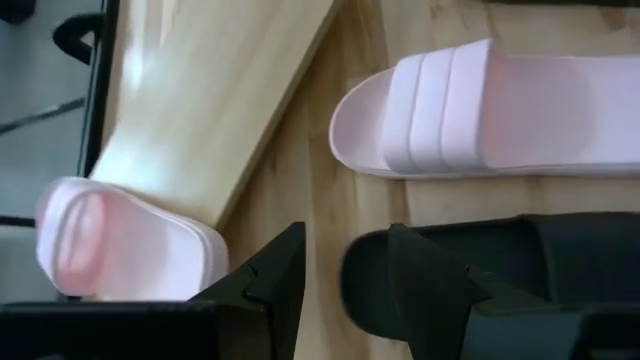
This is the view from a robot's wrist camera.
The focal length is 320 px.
Question: So how far away from us is the surface at (415, 66) in this picture? A rough figure will do. Say it as you would aloud.
Answer: Two hundred forty-nine millimetres

Question: So how far away from us is the surface at (623, 23) in this picture? A rough figure will do. Say it as you would aloud.
Answer: Two hundred forty-six millimetres

Question: So how far away from us is the surface at (380, 61) in this picture? A rough figure will do. Say it as you would aloud.
Answer: Three hundred nineteen millimetres

Question: So how far away from us is the surface at (424, 301) in this picture? A rough figure will do. Say it as you would aloud.
Answer: Seventy-six millimetres

Question: So how far away from us is the surface at (155, 168) in this picture? A rough figure will do. Say it as you would aloud.
Answer: Three hundred forty-two millimetres

Question: So how far away from us is the surface at (35, 51) in this picture? A rough figure will do. Say it as you would aloud.
Answer: Two thousand five hundred five millimetres

